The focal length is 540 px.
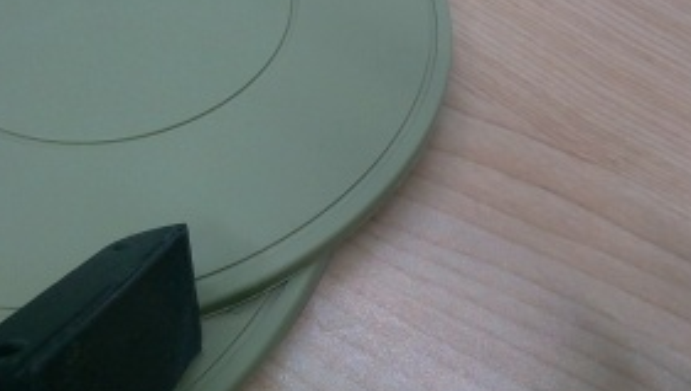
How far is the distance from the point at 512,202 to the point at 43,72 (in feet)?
0.338

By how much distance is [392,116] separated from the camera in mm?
108

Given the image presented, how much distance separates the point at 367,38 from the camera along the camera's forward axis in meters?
0.121

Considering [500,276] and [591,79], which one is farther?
[591,79]

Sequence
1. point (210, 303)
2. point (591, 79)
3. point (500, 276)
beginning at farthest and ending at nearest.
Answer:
point (591, 79), point (500, 276), point (210, 303)

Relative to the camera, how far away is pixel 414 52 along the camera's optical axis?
119 millimetres

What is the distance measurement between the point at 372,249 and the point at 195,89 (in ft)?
0.163

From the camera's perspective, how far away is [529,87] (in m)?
0.143

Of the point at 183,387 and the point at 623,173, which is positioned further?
the point at 623,173

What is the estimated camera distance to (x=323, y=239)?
100 mm

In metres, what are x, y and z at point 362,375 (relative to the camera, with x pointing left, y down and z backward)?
(-0.004, 0.036, -0.108)

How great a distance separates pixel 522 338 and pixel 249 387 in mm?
57

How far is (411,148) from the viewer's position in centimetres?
10.6

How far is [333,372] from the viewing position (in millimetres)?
108

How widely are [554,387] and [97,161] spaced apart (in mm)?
99

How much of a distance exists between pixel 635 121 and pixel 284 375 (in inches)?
4.38

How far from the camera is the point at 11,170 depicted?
101mm

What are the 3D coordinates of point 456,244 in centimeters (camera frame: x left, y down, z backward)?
(-2.6, 1.1, -12.1)

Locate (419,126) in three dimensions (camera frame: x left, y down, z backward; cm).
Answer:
(-1.5, -1.4, -10.7)

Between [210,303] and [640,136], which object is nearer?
[210,303]

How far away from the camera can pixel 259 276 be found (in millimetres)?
94

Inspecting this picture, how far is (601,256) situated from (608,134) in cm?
3.7

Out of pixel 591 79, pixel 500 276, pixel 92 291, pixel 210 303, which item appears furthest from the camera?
pixel 591 79
